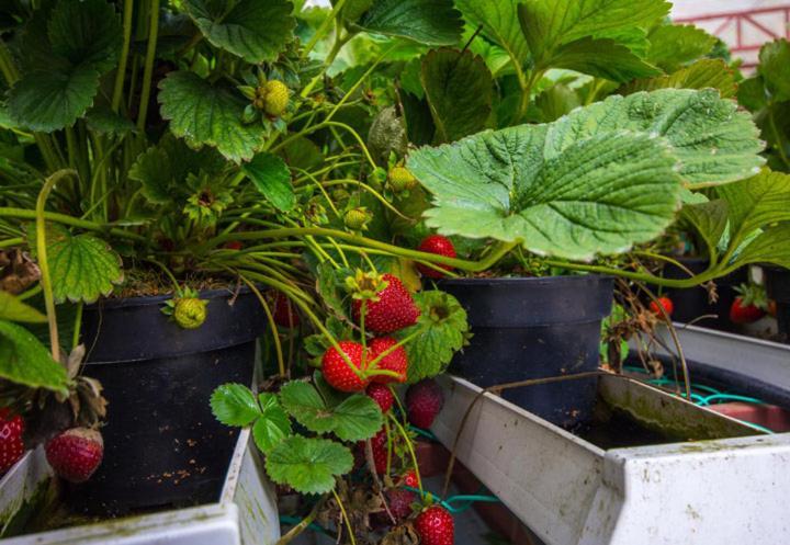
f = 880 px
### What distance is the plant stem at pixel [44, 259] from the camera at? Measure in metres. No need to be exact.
I'd estimate 0.56 metres.

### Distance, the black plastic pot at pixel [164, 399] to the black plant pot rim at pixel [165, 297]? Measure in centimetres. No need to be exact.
Around 8 centimetres, point to point.

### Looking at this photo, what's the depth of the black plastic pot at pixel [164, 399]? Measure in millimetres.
Roughly 718 millimetres from the viewpoint.

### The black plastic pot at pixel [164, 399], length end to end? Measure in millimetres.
Best guess, 187 millimetres.

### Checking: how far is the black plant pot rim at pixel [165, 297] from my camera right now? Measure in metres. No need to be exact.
I'd estimate 0.70 metres.

